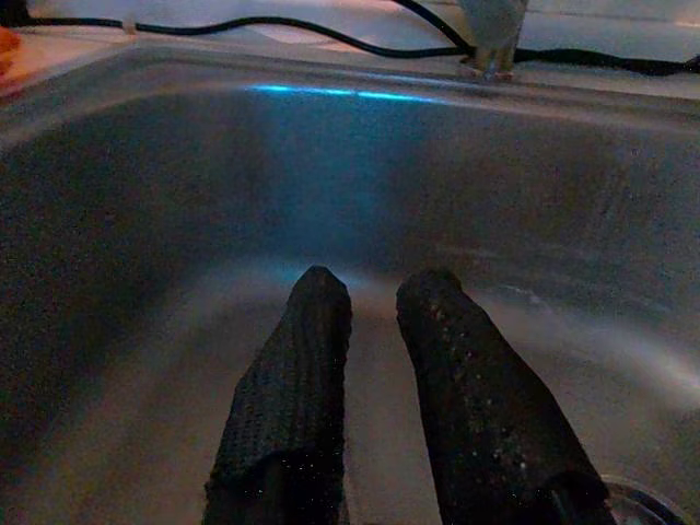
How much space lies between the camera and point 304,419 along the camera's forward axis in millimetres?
60

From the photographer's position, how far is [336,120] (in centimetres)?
28.9

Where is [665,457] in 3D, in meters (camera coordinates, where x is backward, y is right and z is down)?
(-0.280, 0.204, 0.129)

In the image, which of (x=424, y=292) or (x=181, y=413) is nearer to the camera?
(x=424, y=292)

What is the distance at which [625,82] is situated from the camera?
304 mm

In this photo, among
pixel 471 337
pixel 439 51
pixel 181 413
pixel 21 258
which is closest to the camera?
pixel 471 337

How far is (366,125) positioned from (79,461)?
26.0 centimetres

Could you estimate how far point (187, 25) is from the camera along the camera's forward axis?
1.168 ft

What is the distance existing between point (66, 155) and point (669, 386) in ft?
1.329

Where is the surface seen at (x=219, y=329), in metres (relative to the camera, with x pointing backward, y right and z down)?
(-0.322, -0.097, 0.053)

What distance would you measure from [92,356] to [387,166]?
0.720 feet

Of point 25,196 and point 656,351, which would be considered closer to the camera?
point 25,196

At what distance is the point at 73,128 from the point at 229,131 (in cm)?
9.0

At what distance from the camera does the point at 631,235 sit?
286 millimetres

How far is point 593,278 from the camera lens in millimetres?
313

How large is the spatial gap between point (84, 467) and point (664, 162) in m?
0.376

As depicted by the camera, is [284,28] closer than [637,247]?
No

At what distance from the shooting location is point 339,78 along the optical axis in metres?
0.292

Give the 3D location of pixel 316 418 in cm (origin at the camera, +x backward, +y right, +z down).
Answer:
(-6.0, -0.5, 2.2)

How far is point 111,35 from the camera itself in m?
0.349

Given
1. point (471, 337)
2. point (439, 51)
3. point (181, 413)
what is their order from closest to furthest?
point (471, 337), point (181, 413), point (439, 51)

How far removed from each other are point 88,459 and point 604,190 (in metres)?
0.347

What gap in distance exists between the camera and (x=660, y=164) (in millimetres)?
260
